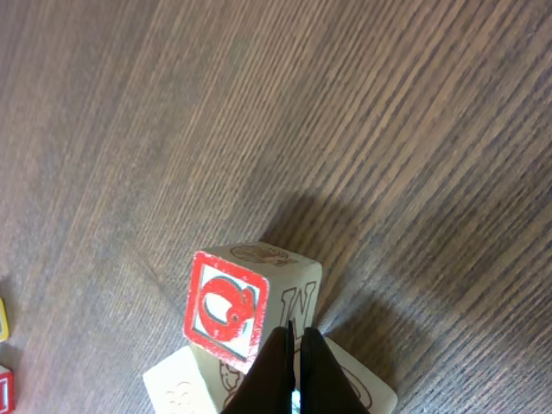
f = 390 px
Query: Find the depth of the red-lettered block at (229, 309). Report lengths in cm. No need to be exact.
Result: 11 cm.
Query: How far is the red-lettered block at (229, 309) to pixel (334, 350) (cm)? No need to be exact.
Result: 4 cm.
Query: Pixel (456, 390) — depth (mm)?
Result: 105 mm.
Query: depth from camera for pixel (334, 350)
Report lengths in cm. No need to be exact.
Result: 12 cm.
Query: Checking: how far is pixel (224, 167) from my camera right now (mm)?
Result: 154 mm.
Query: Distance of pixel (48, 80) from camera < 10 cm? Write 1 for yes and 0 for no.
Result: 0
